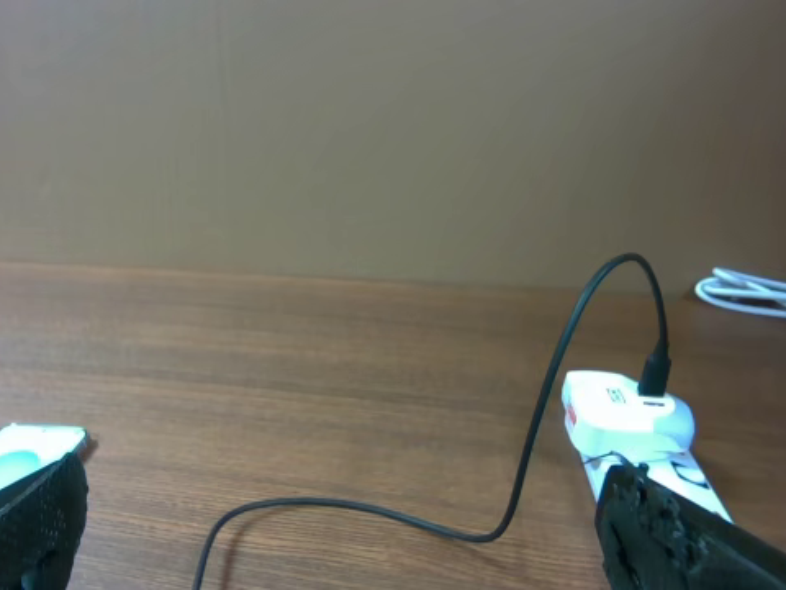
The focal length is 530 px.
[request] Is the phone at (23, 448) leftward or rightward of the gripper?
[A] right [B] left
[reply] [B]
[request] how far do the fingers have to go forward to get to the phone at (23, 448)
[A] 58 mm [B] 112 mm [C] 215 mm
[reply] [C]
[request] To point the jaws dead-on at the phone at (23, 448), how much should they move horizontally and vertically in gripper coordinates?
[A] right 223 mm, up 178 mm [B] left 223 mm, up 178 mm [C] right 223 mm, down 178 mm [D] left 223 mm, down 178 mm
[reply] [D]
